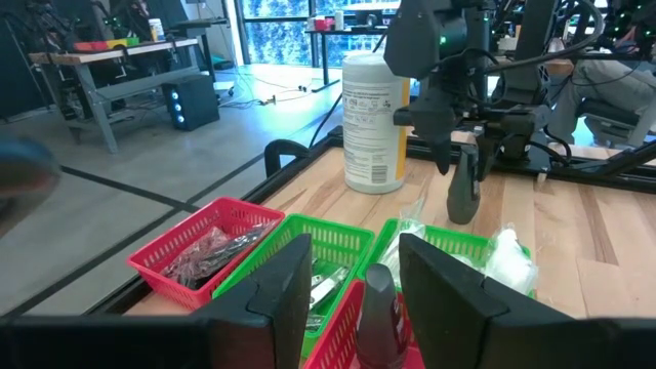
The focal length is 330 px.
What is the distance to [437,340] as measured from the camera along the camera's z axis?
0.255ft

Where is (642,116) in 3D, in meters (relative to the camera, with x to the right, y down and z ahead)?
(1.666, -0.380, 1.753)

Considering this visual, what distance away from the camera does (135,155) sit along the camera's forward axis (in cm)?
304.2

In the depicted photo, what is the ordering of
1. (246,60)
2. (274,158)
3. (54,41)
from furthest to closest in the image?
(246,60) → (54,41) → (274,158)

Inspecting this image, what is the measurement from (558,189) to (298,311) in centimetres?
61.2

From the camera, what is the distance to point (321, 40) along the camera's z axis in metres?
4.820

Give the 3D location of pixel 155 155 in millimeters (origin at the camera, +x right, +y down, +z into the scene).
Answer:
(-1601, -296, 3025)

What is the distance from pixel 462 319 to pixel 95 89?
370.5cm

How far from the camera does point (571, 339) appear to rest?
4.1cm

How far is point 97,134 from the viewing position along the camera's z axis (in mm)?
3540

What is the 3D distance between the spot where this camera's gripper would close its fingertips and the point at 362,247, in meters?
0.284

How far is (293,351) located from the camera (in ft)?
0.249

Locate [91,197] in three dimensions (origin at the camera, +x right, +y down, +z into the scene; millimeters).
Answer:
(-1724, 70, 2378)

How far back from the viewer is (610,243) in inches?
16.80

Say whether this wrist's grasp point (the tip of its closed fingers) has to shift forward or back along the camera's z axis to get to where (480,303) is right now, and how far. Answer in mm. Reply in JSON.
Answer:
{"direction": "back", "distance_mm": 47}

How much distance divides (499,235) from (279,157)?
1.534 feet

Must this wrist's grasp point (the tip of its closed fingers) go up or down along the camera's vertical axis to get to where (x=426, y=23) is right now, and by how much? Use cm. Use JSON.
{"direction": "up", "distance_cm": 17.4}

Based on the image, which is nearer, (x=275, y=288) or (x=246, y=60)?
(x=275, y=288)

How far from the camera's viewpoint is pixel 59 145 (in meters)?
3.340

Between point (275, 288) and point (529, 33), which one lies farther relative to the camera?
point (529, 33)

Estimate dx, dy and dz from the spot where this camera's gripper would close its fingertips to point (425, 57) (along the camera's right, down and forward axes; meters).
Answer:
(0.083, -0.145, 0.212)

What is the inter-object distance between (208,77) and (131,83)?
75.5 centimetres

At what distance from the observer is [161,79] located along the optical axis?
3470 mm

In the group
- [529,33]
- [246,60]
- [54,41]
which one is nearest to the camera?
[529,33]

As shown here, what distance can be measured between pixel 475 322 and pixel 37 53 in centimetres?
418.9

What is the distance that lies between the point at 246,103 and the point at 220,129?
3.289 ft

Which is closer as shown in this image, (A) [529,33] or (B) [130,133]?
(A) [529,33]
